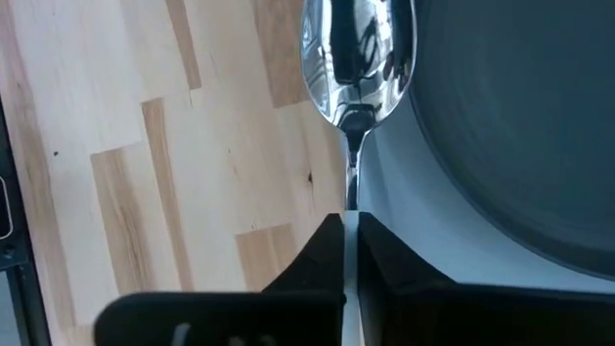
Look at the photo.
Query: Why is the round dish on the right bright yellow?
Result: The round dish on the right is not yellow; it is dark grey.
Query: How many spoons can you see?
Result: There is one spoon.
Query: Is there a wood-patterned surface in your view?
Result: Yes, a light wood-patterned surface is in view.
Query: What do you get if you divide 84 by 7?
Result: Twelve
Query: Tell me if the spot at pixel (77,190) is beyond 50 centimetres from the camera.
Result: no
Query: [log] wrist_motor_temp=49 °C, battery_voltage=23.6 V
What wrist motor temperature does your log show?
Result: The log shows a wrist motor temperature of 49 °C.
